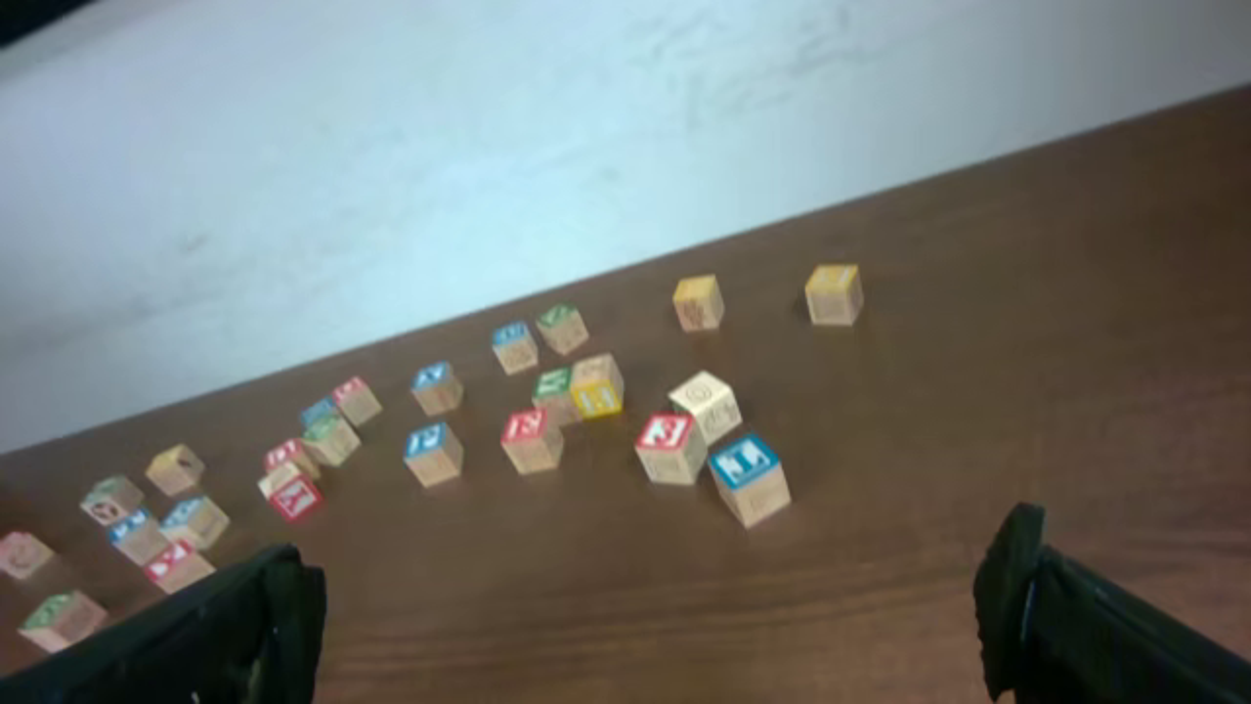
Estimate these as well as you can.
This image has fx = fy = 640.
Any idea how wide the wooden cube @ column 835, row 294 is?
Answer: Approx. 3.8 cm
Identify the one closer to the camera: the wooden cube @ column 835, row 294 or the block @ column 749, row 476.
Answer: The block
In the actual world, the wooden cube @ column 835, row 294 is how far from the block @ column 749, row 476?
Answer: Approx. 17.8 cm
